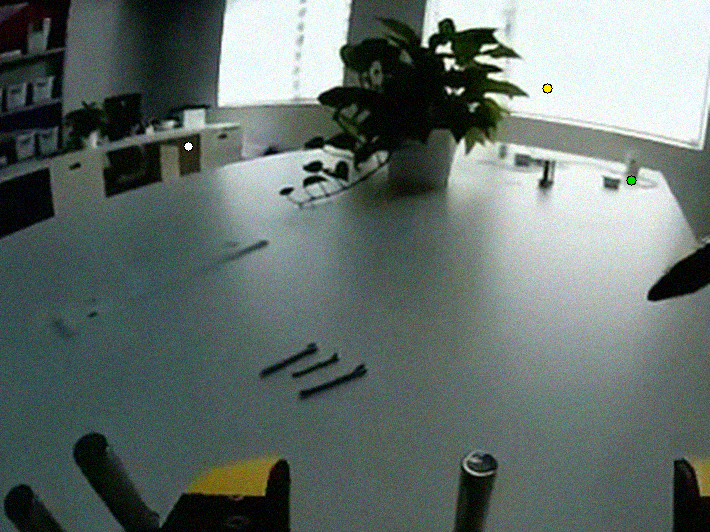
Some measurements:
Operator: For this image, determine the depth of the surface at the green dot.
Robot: Around 1.18 meters
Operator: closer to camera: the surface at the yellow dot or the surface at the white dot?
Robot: The surface at the yellow dot
